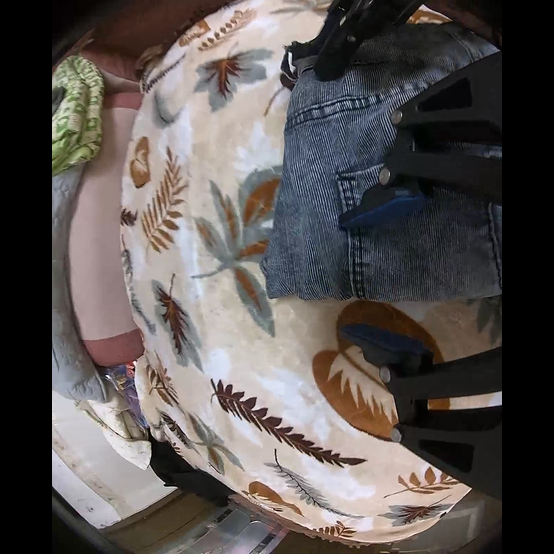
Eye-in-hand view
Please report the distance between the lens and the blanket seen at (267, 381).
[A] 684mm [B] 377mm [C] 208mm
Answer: C
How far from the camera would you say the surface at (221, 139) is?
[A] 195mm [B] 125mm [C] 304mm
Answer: A
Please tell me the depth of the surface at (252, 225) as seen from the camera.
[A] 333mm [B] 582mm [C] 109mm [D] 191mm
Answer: D
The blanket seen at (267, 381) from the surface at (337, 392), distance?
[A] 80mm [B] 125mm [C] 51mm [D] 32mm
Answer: A
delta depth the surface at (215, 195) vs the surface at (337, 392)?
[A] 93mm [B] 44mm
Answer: B
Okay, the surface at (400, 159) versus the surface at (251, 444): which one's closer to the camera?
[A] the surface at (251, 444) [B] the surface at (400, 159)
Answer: B
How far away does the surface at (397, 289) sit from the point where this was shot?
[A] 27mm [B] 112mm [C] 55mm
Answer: B
